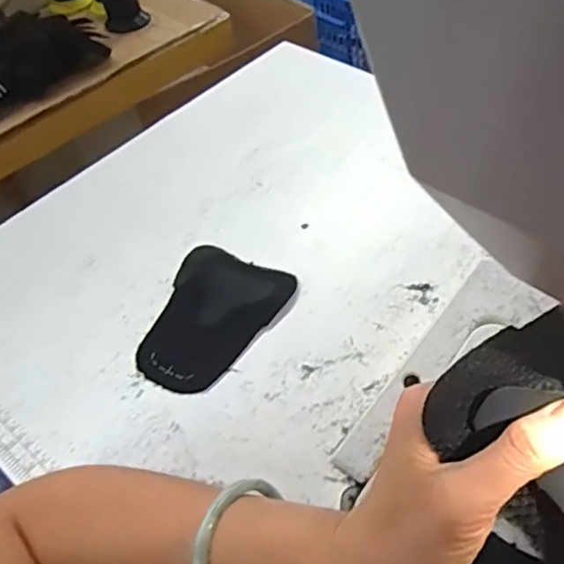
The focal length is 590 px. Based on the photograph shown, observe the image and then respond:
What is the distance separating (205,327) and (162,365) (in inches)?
1.69

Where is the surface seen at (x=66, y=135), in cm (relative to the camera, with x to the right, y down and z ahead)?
(-25.3, -17.7, 72.7)

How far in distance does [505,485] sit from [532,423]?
0.025 m

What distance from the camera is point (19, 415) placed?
46.9cm

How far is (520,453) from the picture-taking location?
0.204 m

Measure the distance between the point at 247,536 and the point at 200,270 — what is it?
0.253 meters

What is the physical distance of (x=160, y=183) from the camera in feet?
1.933

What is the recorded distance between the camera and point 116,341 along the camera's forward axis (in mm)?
496

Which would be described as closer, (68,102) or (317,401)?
(317,401)

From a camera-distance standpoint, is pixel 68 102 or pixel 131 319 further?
pixel 68 102

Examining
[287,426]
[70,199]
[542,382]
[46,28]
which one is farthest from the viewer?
[46,28]

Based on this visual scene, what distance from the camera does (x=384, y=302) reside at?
19.11 inches

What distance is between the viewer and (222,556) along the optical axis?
0.283 m

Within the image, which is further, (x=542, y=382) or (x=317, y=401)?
(x=317, y=401)

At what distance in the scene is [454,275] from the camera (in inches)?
19.39

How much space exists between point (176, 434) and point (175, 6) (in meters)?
0.596

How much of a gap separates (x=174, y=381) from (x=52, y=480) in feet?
0.417

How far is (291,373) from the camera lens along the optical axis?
0.457 metres

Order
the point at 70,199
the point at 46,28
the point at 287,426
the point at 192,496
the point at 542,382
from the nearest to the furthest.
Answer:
1. the point at 542,382
2. the point at 192,496
3. the point at 287,426
4. the point at 70,199
5. the point at 46,28

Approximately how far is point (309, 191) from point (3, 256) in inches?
11.26

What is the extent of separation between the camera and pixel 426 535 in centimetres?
21.5

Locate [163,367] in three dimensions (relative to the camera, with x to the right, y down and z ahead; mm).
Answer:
(-88, 64, 472)

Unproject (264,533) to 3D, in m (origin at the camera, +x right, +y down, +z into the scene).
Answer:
(-0.006, 0.111, 0.275)
